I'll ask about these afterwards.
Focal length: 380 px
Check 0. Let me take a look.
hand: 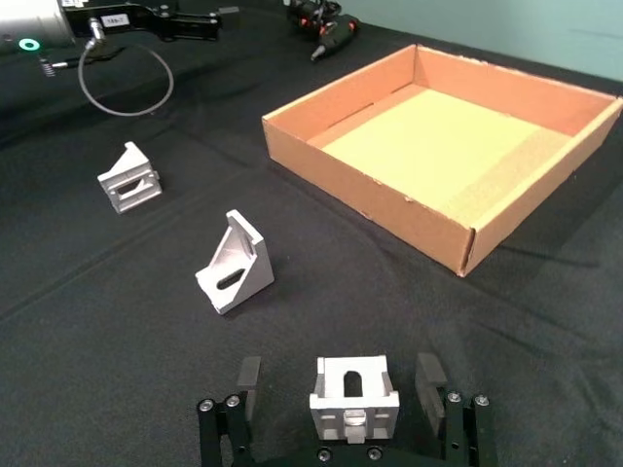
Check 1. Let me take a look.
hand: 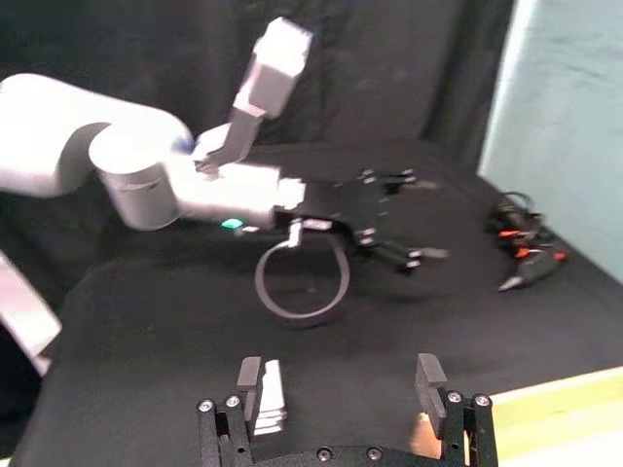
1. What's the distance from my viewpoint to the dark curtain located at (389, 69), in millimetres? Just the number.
789
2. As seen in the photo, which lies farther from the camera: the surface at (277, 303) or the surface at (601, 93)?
surface at (601, 93)
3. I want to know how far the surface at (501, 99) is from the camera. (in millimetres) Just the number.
913
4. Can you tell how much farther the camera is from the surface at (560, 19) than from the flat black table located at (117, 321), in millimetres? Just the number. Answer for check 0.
373
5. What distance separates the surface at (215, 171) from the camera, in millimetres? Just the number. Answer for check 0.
342
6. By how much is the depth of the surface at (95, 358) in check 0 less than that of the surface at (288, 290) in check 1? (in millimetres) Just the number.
190
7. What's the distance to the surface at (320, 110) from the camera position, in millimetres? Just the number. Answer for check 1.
805
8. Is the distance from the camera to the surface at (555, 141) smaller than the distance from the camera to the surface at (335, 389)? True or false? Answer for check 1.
False
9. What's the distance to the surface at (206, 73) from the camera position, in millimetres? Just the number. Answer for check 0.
501
